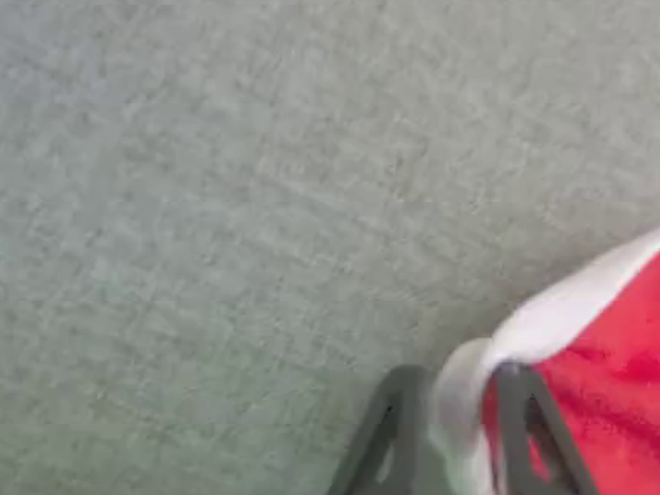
Can you tell how far point <6, 121> is from the camera, in millimetres? Number only. 113
Point <136, 491> from point <455, 87>, distance, in millimetres? Number only. 85
Camera distance of point <616, 347>, in millimetres? Number only. 127
how far away is point <188, 304> from the camera in this shot
Use millimetres. Number only. 114
Tell me how much more distant point <381, 161> is than point <136, 491>. Use millimetres. Number only. 21
distance camera point <455, 87>
Use millimetres. Number only. 136
What is the depth value of point <165, 162>, in millimetres? Number only. 118
